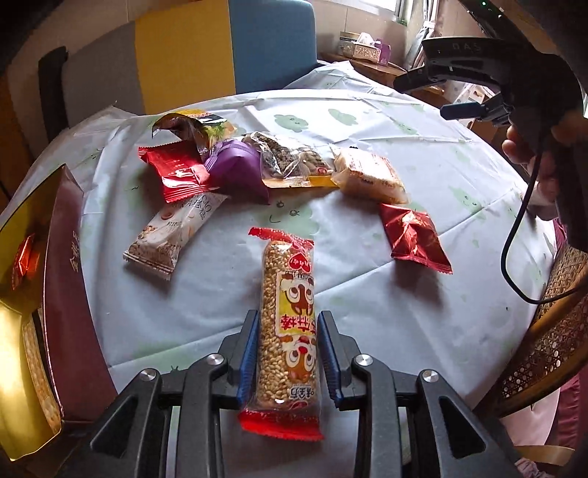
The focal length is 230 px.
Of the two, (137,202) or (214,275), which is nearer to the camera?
(214,275)

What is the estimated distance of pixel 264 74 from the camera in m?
0.70

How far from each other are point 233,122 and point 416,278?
0.29 metres

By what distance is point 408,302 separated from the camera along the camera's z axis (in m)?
0.14

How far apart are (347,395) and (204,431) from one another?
0.05m

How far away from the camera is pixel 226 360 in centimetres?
7.6

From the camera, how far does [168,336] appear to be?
4.54 inches

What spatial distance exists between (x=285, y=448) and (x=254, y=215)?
160 mm

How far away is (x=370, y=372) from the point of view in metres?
0.07

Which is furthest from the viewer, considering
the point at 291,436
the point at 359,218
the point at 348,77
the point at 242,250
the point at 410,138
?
the point at 348,77

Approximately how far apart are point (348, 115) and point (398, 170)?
0.537ft

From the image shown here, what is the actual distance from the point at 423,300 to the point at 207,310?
0.481ft

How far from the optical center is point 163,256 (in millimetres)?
132

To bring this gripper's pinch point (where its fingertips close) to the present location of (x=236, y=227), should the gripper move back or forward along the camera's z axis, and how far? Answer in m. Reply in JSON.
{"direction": "forward", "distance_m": 0.034}

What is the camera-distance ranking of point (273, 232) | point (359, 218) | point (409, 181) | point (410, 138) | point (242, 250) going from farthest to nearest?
point (410, 138) → point (409, 181) → point (359, 218) → point (242, 250) → point (273, 232)

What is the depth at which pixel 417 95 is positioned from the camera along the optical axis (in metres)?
0.86

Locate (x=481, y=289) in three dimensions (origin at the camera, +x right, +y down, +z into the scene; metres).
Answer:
(0.174, 0.030, 0.147)

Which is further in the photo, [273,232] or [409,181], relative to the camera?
[409,181]

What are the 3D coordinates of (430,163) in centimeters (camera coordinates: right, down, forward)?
(20.4, -13.5, 25.9)

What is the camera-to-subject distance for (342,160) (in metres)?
0.20

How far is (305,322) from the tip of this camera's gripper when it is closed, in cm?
3.0

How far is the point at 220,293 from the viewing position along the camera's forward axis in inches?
5.28

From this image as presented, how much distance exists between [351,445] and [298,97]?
469mm

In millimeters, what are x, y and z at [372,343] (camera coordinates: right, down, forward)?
(51, 52, 123)

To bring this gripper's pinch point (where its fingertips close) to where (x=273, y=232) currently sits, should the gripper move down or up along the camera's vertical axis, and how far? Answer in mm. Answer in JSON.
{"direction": "up", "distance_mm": 49}

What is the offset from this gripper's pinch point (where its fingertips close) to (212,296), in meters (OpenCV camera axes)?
(-0.047, -0.010, 0.002)

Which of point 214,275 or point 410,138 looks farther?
point 410,138
